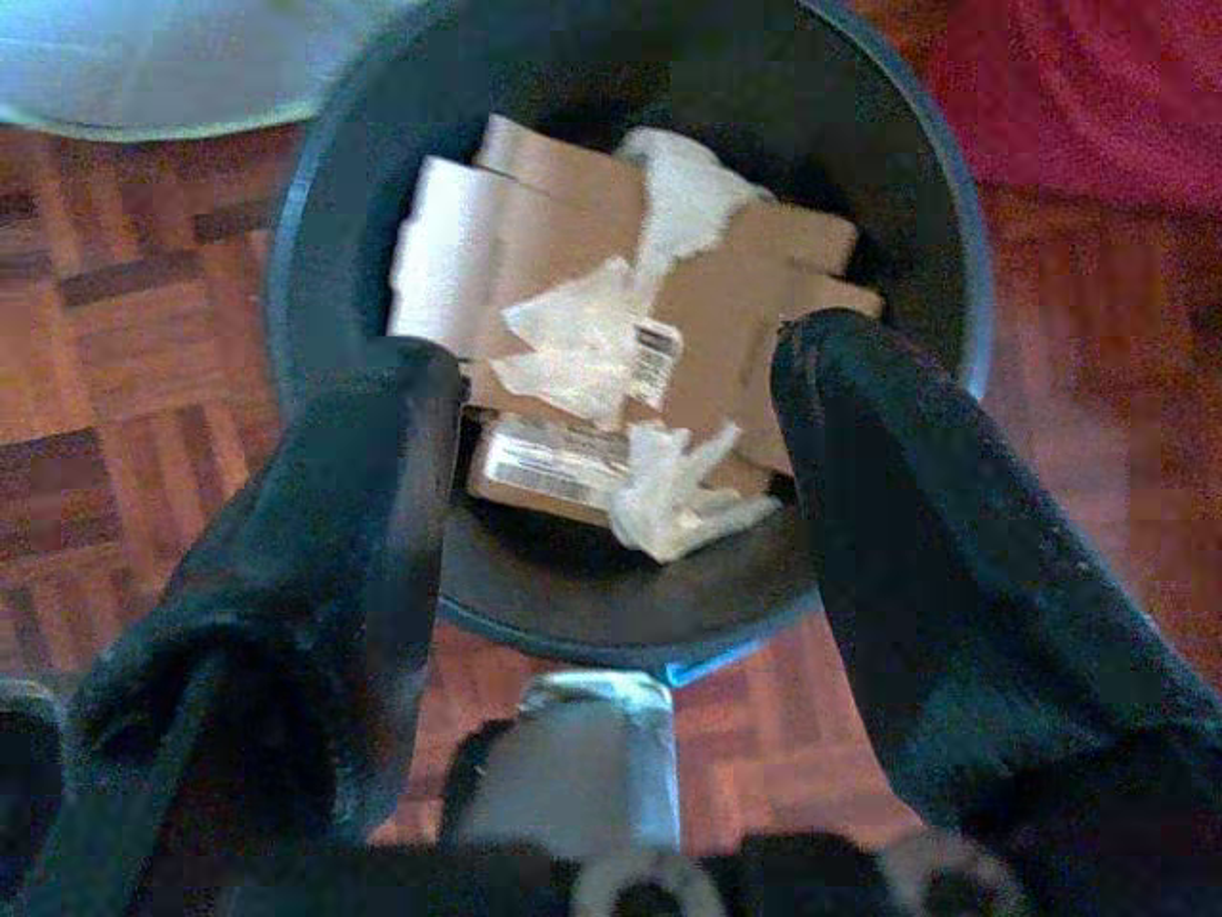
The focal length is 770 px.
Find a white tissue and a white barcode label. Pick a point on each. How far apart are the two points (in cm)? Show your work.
White tissue: pixel (663, 514), depth ≈ 40.7 cm
White barcode label: pixel (659, 342), depth ≈ 43.4 cm
Gap in the image plane ≈ 9.4 cm
Depth gap = 43.4 − 40.7 = 2.7 cm
Straight-line distance = √(gap in the image plane² + depth gap²) = √(9.4² + 2.7²) = 9.8 cm
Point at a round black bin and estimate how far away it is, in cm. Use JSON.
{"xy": [799, 96], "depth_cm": 35.6}
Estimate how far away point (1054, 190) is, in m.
0.517
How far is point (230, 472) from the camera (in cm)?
63.0
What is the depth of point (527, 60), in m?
0.381
